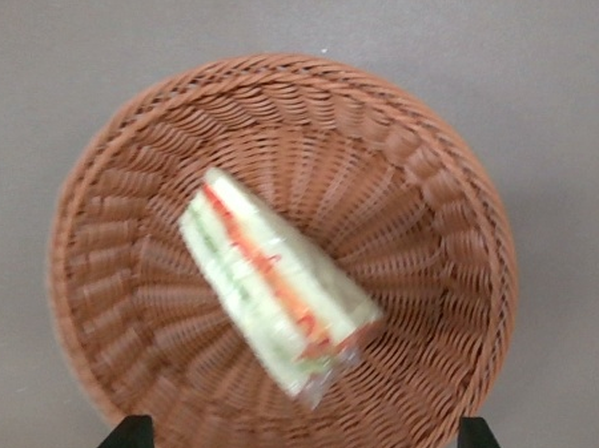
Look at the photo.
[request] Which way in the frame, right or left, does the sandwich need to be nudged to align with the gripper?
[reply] right
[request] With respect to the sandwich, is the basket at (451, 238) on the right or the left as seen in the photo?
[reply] right
